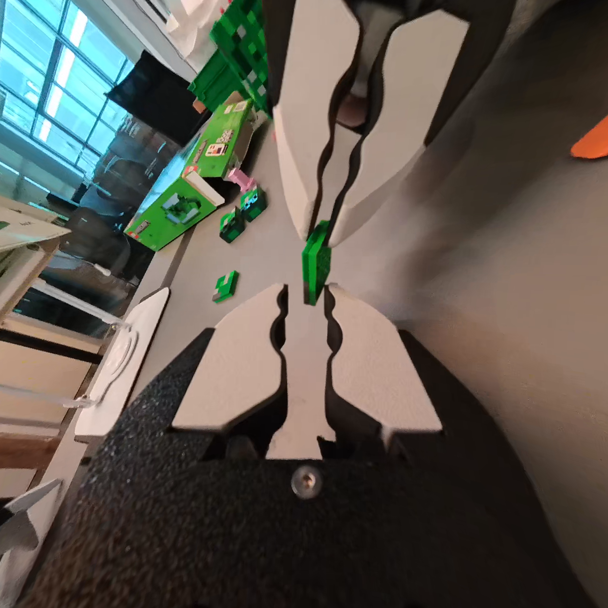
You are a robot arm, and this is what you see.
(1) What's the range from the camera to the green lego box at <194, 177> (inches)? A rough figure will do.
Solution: 16 in.
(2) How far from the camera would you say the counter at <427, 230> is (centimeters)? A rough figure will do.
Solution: 16 cm.
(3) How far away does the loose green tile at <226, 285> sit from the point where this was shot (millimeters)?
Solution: 294 mm.
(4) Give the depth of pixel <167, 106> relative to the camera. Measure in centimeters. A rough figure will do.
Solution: 123 cm.
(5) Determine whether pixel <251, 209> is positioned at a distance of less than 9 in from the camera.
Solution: No.
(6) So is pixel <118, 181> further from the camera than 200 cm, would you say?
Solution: Yes.
